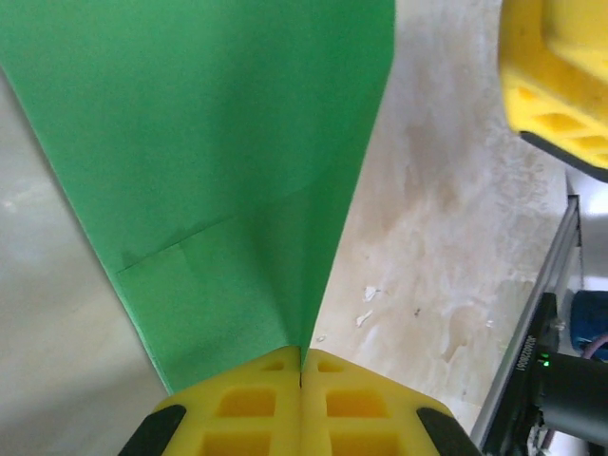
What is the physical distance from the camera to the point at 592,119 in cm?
7.8

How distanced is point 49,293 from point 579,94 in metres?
0.110

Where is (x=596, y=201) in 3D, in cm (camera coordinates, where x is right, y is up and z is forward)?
(40.8, 4.0, 50.5)

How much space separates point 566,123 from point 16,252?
0.395 feet

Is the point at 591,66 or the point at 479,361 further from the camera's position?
the point at 479,361

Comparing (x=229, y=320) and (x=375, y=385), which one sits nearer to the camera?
(x=375, y=385)

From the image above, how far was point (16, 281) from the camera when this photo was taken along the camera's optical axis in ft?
0.220

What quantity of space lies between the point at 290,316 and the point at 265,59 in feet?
0.249

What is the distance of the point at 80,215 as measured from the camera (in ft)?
0.243

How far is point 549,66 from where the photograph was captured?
69 millimetres

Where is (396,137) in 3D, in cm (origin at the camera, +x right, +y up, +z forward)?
(4.3, 4.1, 16.2)

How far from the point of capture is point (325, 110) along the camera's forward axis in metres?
0.128

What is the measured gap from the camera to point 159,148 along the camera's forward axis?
0.277 feet

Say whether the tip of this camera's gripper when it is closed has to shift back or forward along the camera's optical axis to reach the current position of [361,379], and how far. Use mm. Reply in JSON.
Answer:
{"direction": "back", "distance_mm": 19}

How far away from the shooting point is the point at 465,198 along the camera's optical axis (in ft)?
0.718

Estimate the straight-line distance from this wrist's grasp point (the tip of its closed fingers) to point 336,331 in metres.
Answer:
0.043

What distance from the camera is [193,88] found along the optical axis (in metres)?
0.090

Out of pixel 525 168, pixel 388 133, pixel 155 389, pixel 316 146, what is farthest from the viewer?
pixel 525 168

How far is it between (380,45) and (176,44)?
9.4cm

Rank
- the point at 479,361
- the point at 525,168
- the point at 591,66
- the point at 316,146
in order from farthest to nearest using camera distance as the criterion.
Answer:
the point at 525,168 > the point at 479,361 > the point at 316,146 > the point at 591,66

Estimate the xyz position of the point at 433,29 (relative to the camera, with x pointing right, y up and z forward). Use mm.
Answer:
(68, 101, 186)

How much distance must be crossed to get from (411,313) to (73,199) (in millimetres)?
149

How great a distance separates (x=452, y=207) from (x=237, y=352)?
0.504 feet

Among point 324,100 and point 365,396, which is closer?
point 365,396

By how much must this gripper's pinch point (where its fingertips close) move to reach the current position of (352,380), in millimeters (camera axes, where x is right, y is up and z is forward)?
(10, 5, -20)

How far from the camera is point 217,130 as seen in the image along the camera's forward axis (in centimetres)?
9.6

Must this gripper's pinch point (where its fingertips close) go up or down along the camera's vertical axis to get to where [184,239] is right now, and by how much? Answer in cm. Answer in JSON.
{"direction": "up", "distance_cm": 3.2}
